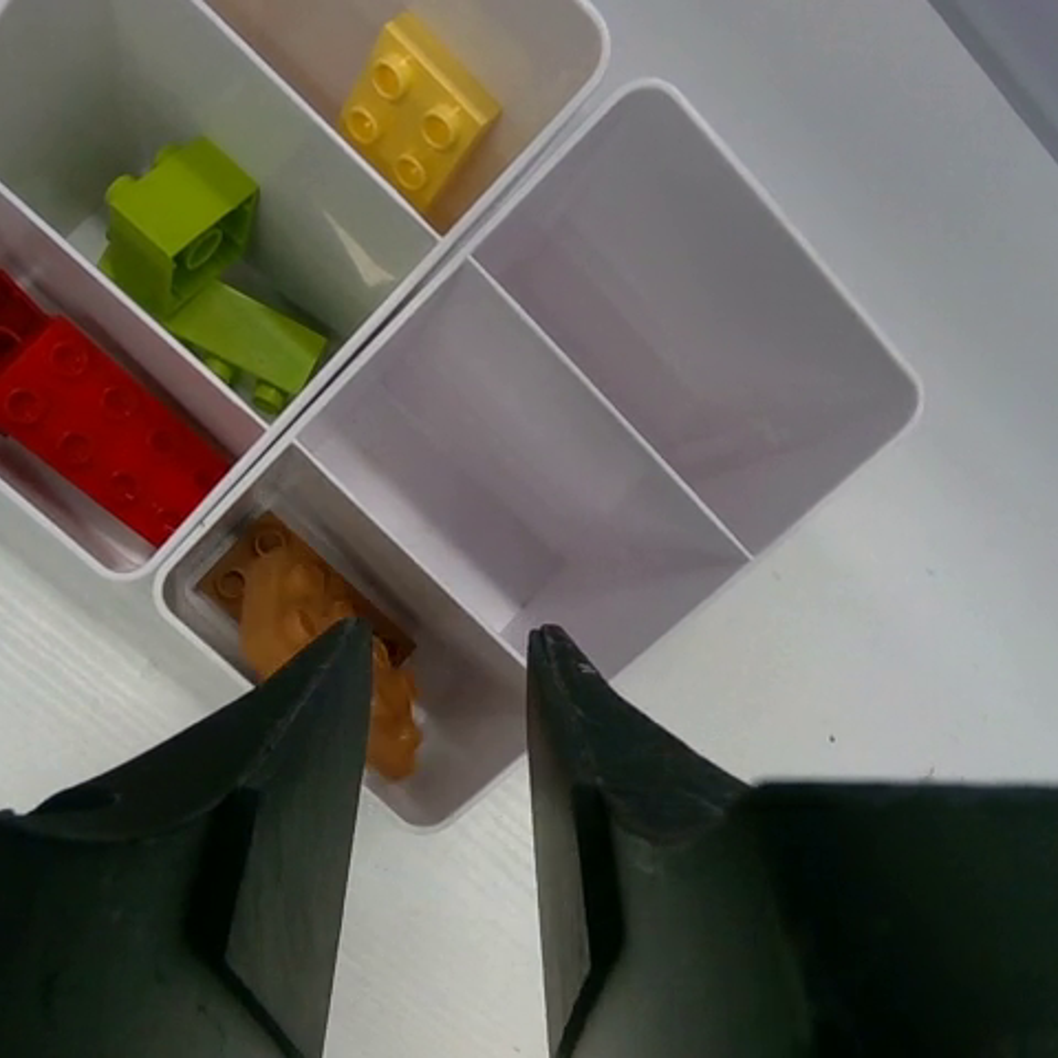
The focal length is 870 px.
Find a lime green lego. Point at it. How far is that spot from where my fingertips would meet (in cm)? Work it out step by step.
Where the fingertips would meet: pixel (443, 641), depth ≈ 14.9 cm
Lime green lego: pixel (179, 219), depth ≈ 20.6 cm
Forward = object depth - fingertip depth = 20.6 - 14.9 = 5.7 cm
Right of the fingertips ≈ -6.6 cm
Down from the fingertips ≈ -9.5 cm
Straight-line distance = √(forward² + right² + down²) = √(5.7² + (-6.6)² + (-9.5)²) = 12.9 cm
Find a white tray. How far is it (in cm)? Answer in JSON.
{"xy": [677, 391], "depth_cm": 25.0}
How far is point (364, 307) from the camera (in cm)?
23.4
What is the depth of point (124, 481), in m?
0.23
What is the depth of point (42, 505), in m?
0.22
